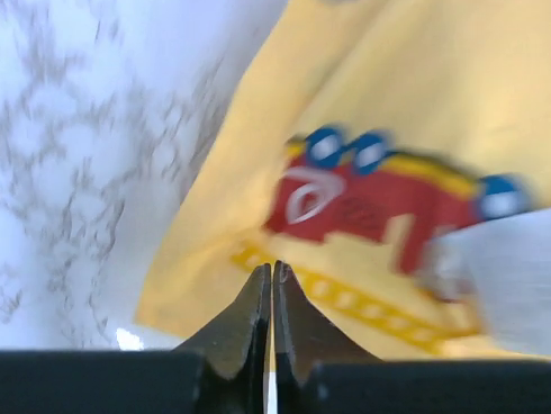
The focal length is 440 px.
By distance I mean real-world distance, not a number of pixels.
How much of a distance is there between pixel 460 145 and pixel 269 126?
7.4 centimetres

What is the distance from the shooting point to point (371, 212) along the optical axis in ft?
0.551

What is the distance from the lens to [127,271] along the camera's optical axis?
0.225 m

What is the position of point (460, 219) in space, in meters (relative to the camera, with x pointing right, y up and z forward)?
(0.065, -0.005, 0.156)

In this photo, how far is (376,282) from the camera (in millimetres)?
171

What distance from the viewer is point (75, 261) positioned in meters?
0.212

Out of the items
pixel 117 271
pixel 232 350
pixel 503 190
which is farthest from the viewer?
pixel 117 271

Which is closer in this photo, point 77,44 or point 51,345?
point 51,345

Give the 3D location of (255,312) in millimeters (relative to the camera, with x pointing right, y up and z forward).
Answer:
(-4, -24, 99)

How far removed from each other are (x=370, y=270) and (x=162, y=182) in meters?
0.131

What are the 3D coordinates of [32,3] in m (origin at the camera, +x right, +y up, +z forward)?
(-0.126, 0.105, 0.229)

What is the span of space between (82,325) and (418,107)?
17.7 centimetres

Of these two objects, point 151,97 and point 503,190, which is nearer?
point 503,190

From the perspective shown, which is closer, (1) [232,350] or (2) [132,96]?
(1) [232,350]

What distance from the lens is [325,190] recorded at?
17.4 centimetres

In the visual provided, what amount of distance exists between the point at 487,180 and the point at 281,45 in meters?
0.100

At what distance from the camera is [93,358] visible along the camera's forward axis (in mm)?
36

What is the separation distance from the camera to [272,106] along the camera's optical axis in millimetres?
185

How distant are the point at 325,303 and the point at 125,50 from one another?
18.3cm

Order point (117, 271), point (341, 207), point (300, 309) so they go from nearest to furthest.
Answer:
1. point (300, 309)
2. point (341, 207)
3. point (117, 271)

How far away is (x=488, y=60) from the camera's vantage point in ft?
0.500

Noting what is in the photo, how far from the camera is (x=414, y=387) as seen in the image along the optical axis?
3.4 cm

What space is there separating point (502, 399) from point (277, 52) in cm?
17.7
